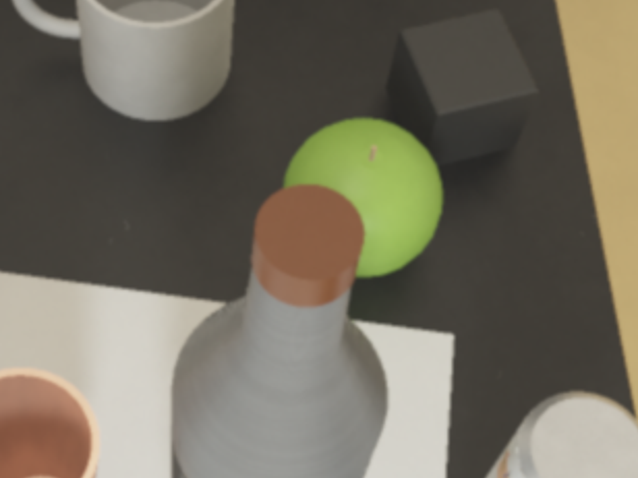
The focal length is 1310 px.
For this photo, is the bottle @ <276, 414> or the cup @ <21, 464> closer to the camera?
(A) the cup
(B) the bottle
(B) the bottle
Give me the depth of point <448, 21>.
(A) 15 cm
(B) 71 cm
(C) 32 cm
(B) 71 cm
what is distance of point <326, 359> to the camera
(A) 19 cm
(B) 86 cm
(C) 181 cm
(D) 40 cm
(D) 40 cm
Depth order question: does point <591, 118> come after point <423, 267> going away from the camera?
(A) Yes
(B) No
(A) Yes
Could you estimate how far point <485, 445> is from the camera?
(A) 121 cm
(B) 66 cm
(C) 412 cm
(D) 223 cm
(B) 66 cm
